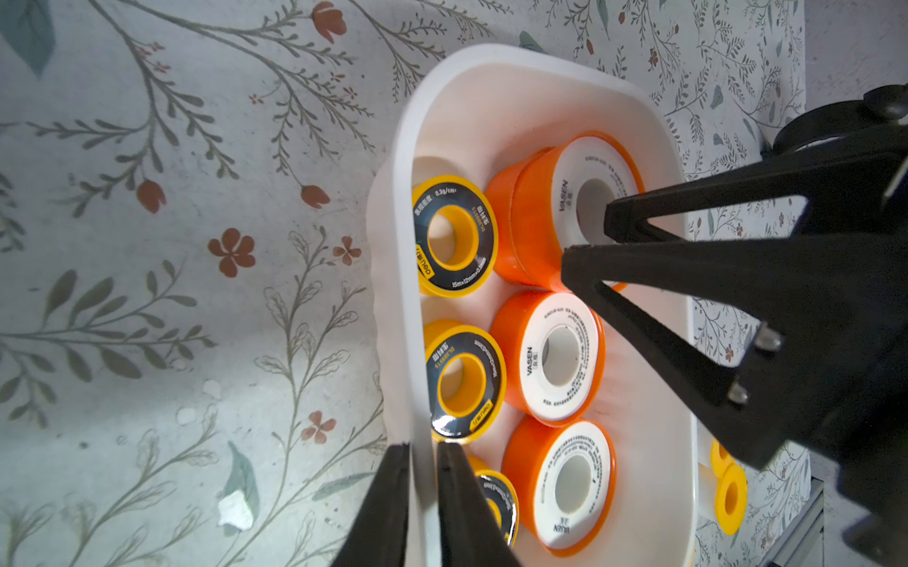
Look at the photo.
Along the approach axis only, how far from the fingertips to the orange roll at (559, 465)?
4.8 centimetres
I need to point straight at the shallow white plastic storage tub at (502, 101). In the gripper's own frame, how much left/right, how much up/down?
right 3.0 centimetres; up 9.1 centimetres
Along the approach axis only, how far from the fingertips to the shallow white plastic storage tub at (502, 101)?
9.2 centimetres
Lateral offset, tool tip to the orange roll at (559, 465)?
right 6.9 centimetres
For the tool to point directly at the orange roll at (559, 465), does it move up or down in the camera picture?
down
